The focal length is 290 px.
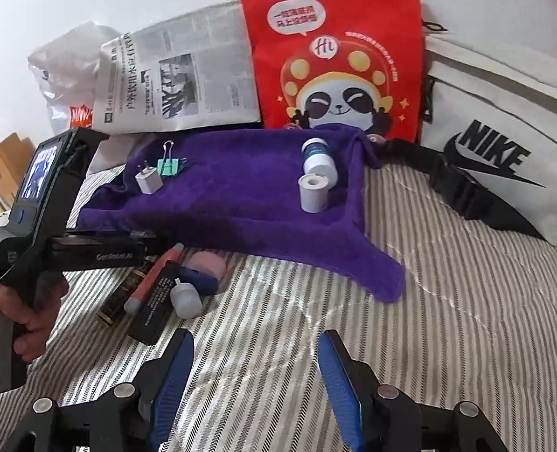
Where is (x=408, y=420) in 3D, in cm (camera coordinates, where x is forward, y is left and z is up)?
(5.8, -3.6, -5.0)

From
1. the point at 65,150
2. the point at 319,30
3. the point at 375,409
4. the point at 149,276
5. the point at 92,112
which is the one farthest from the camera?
the point at 92,112

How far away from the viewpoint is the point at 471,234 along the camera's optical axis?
0.843ft

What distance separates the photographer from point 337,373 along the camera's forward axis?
8.6cm

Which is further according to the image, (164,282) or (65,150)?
(164,282)

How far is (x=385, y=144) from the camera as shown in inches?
14.33

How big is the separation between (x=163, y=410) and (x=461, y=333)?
0.684 ft

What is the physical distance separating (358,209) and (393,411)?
0.646 ft

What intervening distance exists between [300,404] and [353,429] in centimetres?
10.9

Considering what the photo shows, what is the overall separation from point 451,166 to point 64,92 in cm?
55.1

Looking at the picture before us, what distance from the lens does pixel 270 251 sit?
0.253 meters

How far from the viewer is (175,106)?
405 millimetres

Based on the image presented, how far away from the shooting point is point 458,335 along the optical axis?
0.578 ft

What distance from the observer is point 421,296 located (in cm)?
20.8

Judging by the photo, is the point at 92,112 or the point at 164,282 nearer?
the point at 164,282

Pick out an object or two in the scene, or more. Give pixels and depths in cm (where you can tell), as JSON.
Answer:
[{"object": "small white bottle", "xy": [186, 299], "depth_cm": 21.0}, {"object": "red panda bag", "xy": [334, 57], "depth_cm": 32.1}, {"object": "red pen", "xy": [158, 267], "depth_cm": 25.0}, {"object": "black box", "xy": [156, 309], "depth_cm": 21.2}, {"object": "newspaper", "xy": [180, 81], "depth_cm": 39.0}, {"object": "white Nike bag", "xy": [520, 150]}]

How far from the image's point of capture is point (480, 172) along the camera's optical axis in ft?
0.930

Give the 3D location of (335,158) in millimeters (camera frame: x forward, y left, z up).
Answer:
(365, -74, 89)
